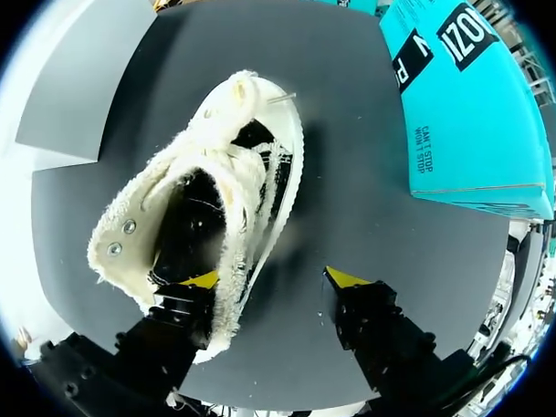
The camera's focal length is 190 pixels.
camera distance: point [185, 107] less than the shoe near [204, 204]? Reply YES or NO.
NO
